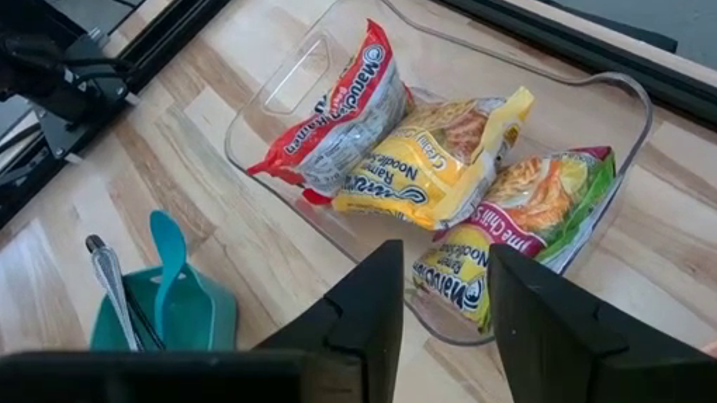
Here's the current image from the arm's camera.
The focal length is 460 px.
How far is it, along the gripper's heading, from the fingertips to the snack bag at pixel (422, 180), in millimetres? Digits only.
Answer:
177
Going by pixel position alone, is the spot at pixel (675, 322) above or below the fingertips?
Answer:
below
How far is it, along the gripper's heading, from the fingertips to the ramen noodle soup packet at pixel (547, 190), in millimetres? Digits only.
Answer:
131
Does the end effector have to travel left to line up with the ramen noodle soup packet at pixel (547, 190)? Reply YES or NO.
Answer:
NO
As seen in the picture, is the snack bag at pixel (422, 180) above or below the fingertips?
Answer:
above
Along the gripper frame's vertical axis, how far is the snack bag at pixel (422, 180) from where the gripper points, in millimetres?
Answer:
down: 45
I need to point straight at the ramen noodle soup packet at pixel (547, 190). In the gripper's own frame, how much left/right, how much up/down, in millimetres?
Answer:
right: 65, down: 34
